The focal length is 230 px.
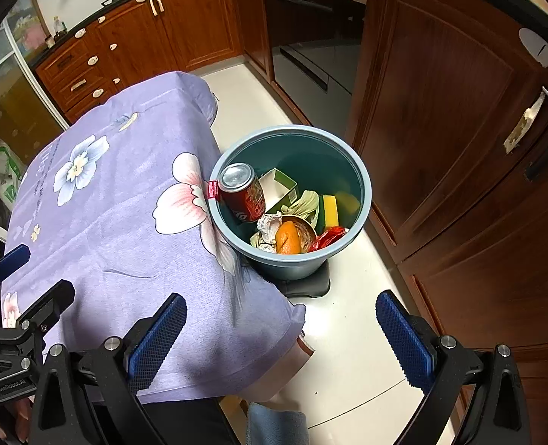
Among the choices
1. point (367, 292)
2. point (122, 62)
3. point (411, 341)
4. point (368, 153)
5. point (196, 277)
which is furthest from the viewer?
point (122, 62)

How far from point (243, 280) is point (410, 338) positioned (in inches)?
10.44

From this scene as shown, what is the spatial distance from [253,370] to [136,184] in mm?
268

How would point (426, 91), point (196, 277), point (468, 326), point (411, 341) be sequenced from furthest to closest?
point (468, 326)
point (426, 91)
point (196, 277)
point (411, 341)

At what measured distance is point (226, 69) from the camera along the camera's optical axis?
1.269 metres

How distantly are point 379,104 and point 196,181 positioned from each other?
0.396 meters

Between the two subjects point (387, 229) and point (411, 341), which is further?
point (387, 229)

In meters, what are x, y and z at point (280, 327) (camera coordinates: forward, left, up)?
(0.258, -0.007, -0.125)

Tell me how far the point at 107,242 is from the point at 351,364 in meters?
0.666

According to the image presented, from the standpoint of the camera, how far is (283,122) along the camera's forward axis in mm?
981

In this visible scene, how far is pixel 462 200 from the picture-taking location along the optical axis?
0.964 feet

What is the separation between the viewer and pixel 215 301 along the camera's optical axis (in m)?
0.203

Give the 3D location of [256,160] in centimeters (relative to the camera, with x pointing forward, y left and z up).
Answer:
(40.7, 3.2, 11.2)

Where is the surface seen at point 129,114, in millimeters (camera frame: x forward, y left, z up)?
(358, 286, 214)

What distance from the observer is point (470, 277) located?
0.313 m

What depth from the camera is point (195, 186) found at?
0.875 feet

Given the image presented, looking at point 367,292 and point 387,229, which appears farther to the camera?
point 367,292

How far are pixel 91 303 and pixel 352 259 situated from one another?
26.70 inches

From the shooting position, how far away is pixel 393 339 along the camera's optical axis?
0.273ft

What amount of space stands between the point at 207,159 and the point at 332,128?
0.457 metres

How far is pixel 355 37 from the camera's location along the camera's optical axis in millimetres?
347

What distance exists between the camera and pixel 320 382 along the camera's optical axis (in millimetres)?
545

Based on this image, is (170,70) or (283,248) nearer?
(283,248)
